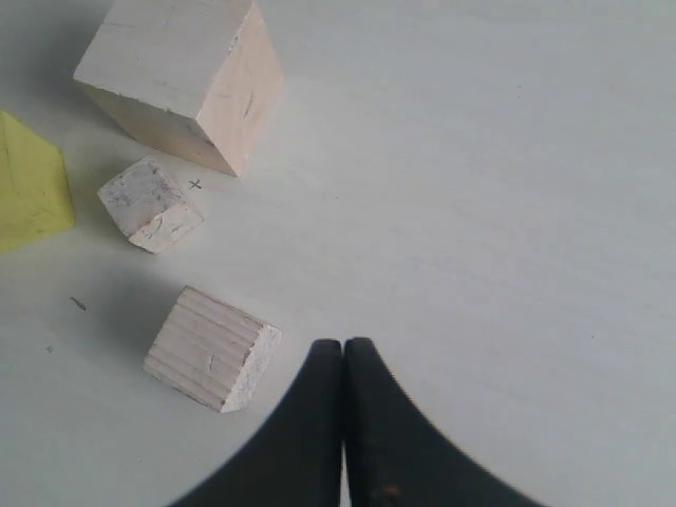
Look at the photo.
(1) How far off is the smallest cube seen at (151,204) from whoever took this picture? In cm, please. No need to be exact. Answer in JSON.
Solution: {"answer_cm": 31}
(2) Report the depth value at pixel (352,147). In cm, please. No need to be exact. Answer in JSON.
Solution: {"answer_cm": 35}
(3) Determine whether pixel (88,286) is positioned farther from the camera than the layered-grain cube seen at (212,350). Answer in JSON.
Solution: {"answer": true}
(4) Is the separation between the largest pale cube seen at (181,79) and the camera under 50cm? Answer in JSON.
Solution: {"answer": true}
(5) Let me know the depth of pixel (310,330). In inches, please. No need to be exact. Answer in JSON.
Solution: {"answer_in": 13}
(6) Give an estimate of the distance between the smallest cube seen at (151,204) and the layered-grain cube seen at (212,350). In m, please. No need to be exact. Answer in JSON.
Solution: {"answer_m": 0.10}
